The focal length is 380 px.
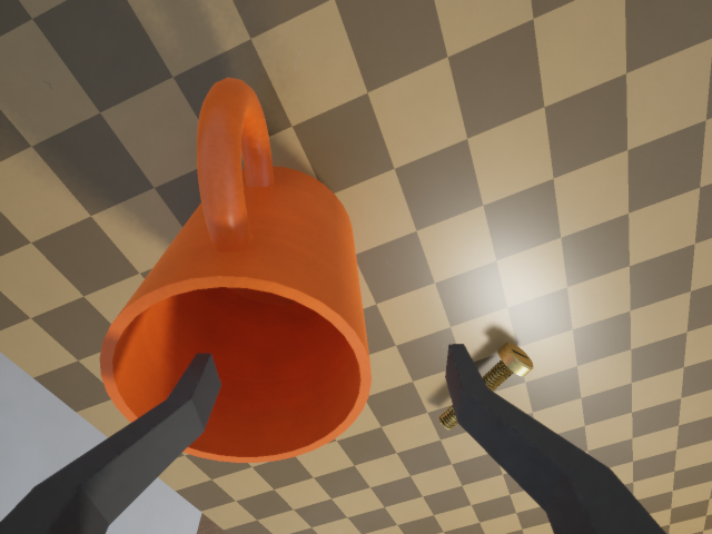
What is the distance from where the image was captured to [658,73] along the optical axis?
0.491 feet

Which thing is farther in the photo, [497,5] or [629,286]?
[629,286]

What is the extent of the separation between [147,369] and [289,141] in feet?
0.318

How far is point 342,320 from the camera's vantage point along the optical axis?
0.095 meters

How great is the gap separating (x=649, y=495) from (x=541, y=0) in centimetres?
38.7

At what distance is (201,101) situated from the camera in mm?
144

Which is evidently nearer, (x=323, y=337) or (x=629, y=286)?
(x=323, y=337)

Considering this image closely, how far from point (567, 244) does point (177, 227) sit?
0.602ft

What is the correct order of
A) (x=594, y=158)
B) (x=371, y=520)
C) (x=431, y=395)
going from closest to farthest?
1. (x=594, y=158)
2. (x=431, y=395)
3. (x=371, y=520)

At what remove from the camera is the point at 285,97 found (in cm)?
14.5

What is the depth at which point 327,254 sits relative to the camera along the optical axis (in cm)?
11.5

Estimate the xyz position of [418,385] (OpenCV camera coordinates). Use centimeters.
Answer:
(3.8, 7.2, 23.3)

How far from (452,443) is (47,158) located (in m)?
0.275

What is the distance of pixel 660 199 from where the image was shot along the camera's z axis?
17.8 centimetres

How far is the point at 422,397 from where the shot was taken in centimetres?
23.9

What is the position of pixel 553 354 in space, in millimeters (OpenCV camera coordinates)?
(117, 52, 227)

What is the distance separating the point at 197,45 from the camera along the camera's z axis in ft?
0.442
